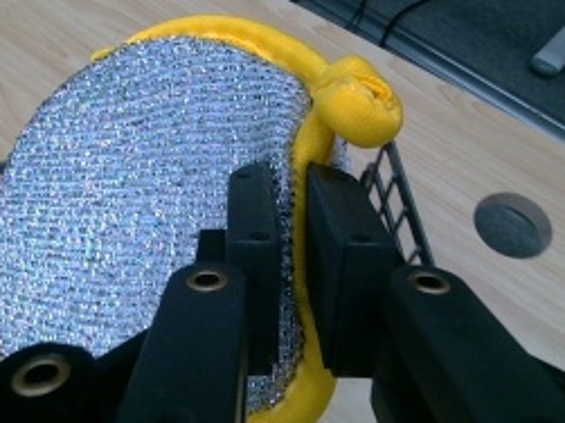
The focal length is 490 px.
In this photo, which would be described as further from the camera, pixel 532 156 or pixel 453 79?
pixel 453 79

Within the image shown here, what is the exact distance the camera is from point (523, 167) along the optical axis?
366mm

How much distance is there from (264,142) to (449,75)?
131.6 cm

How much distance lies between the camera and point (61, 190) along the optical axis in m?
0.111

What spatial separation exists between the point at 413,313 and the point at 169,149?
6.4 cm

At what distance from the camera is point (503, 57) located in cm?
132.7

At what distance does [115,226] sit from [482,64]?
1.393 meters

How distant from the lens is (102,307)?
0.323 feet

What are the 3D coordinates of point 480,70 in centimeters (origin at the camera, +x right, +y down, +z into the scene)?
(51.8, -37.1, 130.4)

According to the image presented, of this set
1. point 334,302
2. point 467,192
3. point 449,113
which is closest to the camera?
point 334,302

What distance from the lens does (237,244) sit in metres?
0.076

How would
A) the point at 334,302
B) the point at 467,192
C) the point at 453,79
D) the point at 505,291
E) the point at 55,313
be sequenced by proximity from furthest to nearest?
the point at 453,79 > the point at 467,192 > the point at 505,291 > the point at 55,313 > the point at 334,302

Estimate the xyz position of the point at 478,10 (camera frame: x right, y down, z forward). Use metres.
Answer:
(0.558, -0.578, 1.410)

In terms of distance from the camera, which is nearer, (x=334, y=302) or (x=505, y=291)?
(x=334, y=302)

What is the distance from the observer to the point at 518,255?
1.100 ft

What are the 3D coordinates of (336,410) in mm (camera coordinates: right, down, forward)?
(30, 112, 284)

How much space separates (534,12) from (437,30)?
0.290 m

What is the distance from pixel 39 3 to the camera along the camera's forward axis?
45.0 centimetres

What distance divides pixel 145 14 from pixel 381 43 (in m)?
1.029

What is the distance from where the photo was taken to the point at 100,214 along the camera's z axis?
10.6 centimetres

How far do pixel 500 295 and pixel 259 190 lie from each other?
10.69 inches

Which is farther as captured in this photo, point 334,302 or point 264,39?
point 264,39

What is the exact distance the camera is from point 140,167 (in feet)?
0.353
